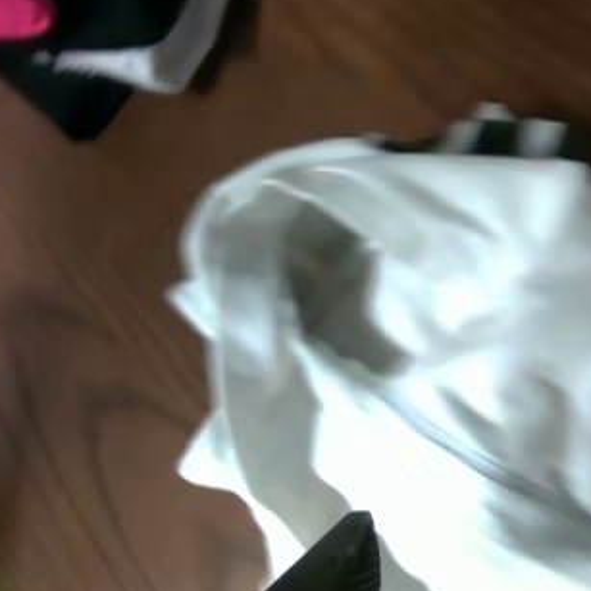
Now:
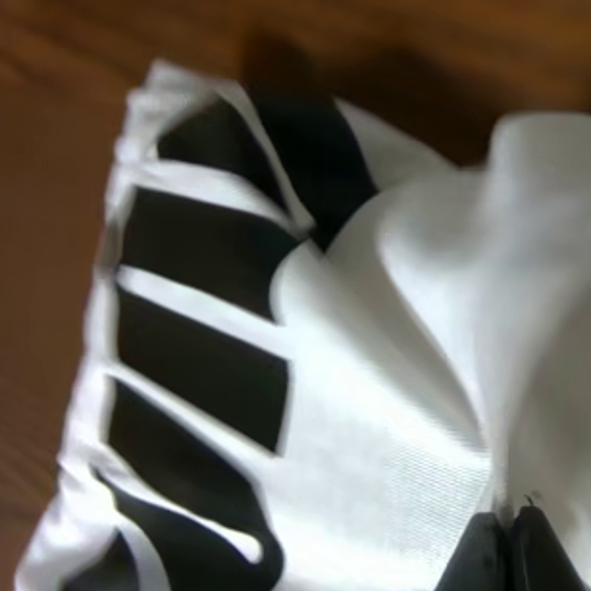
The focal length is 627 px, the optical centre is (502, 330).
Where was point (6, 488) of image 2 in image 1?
[158, 383]
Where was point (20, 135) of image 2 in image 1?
[298, 98]
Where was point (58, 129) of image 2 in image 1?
[338, 106]
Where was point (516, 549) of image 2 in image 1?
on the gripper
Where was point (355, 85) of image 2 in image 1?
out of view
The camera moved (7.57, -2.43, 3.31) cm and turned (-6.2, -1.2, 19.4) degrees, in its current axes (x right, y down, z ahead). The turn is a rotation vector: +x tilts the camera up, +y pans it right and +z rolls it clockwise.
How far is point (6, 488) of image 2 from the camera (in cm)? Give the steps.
In image 1: (158, 383)
Lens distortion: too large to triangulate
Depth ≈ 28.5 cm
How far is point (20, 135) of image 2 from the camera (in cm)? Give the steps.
In image 1: (298, 98)
Lens distortion: too large to triangulate
Depth ≈ 26.9 cm
